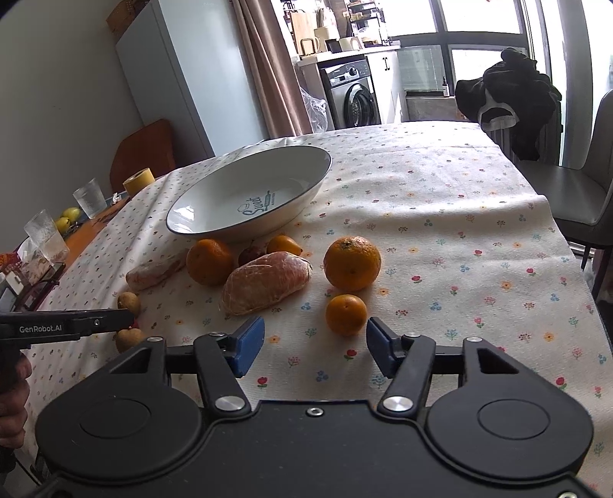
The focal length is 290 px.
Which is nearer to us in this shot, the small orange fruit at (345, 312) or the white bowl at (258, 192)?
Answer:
the small orange fruit
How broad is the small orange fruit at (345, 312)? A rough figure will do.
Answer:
about 1 inch
